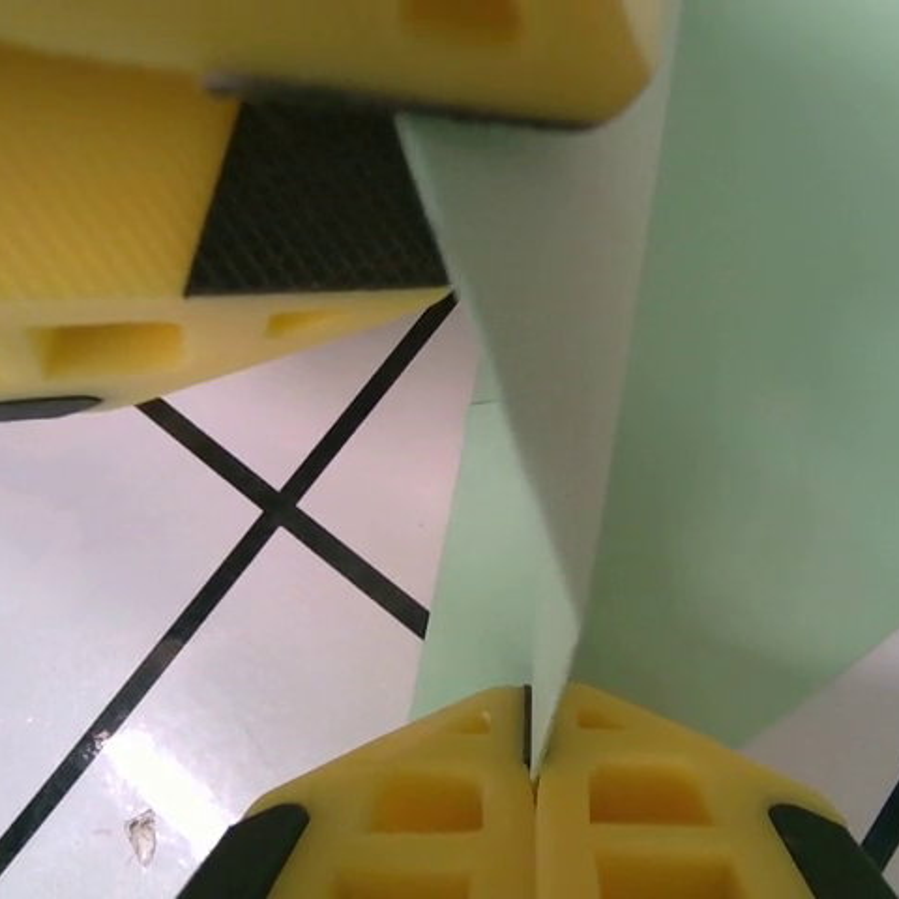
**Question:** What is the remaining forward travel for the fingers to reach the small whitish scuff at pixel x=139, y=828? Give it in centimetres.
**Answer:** 0.6 centimetres.

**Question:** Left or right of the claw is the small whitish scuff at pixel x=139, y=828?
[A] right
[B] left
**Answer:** [B] left

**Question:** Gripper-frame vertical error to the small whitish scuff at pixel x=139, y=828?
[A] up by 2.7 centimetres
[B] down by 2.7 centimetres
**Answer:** [B] down by 2.7 centimetres

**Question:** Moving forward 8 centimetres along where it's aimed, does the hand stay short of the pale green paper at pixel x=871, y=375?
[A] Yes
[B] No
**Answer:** [B] No

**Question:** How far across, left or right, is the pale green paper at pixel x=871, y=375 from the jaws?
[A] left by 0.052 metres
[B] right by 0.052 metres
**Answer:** [B] right by 0.052 metres

